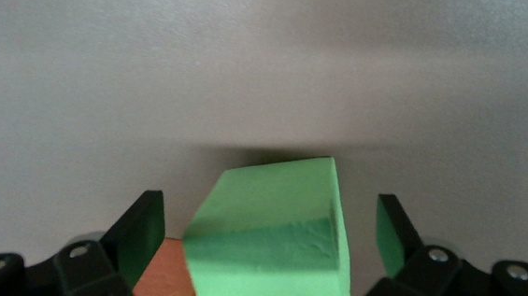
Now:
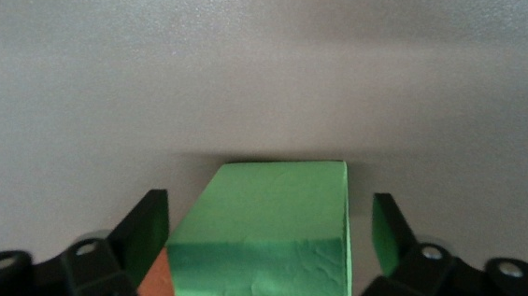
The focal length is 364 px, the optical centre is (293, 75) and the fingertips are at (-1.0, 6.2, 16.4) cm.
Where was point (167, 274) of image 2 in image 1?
[184, 262]
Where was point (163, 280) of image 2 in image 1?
[182, 268]
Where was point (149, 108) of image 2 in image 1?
[156, 107]
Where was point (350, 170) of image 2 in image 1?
[350, 168]
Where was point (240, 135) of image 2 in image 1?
[244, 132]
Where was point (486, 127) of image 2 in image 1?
[472, 131]
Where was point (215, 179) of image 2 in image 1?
[220, 180]
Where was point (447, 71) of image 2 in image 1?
[438, 82]
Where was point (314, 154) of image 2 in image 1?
[313, 150]
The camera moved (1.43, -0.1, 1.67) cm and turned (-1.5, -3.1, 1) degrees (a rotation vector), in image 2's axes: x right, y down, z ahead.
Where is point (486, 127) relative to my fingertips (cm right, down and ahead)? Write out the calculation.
Same point in image 1: (472, 131)
Lens distortion: small
Corrected for the turn = (472, 131) rotated by (1.5, 3.1, -1) degrees = (497, 119)
Parallax in x = 497 - 486 = 11 px
Pixels from centre = 497 - 293 = 204 px
Depth = (focal length · move right - pixels from centre · move ahead) / parallax = (364 · 1.43 - 204 · 1.67) / 11 = (520.52 - 340.68) / 11 = 179.84 / 11 = 16.3 cm
Right of the camera = (x - centre x) · depth / focal length = (486 - 293) · 16.3 / 364 = 8.6 cm
Down from the camera = (y - centre y) · depth / focal length = (127 - 75) · 16.3 / 364 = 2.3 cm
Offset = (right, down, depth) - fingertips = (8.6, 2.3, 16.3) - (-1.0, 6.2, 16.4) = (9.6, -3.9, -0.1) cm
Is that point where the fingertips would close? no
